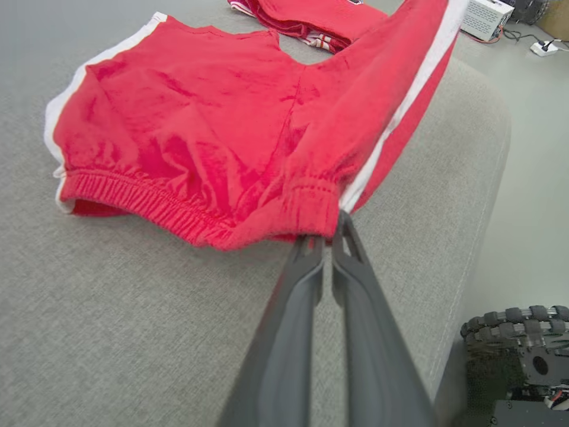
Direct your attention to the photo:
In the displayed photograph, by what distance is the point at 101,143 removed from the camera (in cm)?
19.7

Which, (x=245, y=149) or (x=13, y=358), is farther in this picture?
(x=245, y=149)

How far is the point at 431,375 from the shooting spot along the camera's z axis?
18.1 cm

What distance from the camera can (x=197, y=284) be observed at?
0.589 feet

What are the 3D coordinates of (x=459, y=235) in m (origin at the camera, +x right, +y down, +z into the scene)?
(0.159, 0.020, 0.248)

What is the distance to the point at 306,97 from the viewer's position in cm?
27.9

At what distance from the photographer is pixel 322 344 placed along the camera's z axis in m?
0.172

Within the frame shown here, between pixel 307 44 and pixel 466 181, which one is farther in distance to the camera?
pixel 307 44

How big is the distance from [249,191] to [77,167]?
10.4cm

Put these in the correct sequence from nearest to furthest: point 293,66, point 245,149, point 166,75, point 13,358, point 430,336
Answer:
point 13,358, point 430,336, point 245,149, point 166,75, point 293,66

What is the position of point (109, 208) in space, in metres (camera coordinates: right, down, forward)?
(-0.112, -0.004, 0.196)

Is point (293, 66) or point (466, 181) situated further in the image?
point (293, 66)

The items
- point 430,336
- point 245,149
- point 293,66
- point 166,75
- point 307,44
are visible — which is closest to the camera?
point 430,336

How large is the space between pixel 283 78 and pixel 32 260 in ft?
0.833

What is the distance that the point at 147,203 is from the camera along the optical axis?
7.10 inches

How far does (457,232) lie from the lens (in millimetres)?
250

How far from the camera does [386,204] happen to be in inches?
9.43

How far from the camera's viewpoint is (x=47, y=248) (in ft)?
0.587

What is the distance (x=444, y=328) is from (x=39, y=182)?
0.299m

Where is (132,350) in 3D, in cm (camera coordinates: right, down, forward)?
(-7.8, 7.1, 15.7)

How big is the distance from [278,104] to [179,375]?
0.761 feet

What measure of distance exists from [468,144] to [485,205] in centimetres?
8.6

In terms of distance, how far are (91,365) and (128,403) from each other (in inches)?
1.06
